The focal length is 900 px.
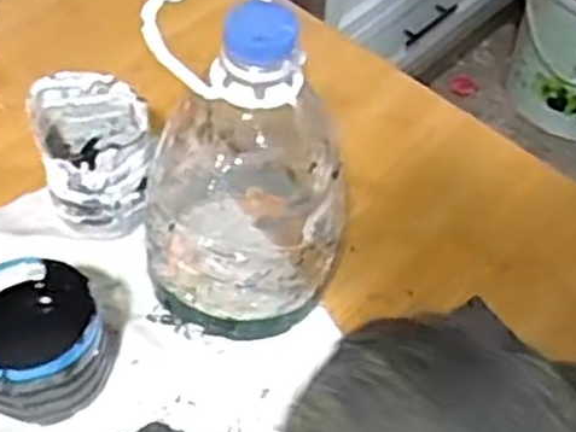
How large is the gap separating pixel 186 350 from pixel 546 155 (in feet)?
4.78

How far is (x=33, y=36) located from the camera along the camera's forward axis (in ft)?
2.00

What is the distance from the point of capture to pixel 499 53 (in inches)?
72.27

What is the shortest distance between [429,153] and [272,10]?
220mm

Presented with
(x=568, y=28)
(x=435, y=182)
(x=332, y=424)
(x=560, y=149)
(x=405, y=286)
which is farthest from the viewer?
(x=560, y=149)

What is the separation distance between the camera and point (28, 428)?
1.436 feet

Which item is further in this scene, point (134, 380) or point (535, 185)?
point (535, 185)

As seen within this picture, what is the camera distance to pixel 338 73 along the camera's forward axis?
1.954 feet

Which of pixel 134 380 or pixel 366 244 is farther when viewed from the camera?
pixel 366 244

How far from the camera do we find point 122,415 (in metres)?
0.45

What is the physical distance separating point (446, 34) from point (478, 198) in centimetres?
124.6

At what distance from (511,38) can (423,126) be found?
1329mm

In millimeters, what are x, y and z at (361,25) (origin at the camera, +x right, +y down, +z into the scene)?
(126, -325, 1552)

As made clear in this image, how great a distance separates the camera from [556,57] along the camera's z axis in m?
1.63

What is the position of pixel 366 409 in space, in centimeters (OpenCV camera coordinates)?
(2.1, 5.2, 24.2)

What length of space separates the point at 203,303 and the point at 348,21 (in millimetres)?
1145

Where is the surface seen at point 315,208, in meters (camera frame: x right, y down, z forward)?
(0.013, -0.004, 0.421)

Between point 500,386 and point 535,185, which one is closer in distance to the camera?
point 500,386

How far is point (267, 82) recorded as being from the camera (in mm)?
387

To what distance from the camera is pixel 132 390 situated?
45.4 centimetres

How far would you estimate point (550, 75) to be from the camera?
5.445 feet

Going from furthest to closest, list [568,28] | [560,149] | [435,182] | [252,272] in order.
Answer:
1. [560,149]
2. [568,28]
3. [435,182]
4. [252,272]

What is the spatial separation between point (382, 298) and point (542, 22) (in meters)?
1.24
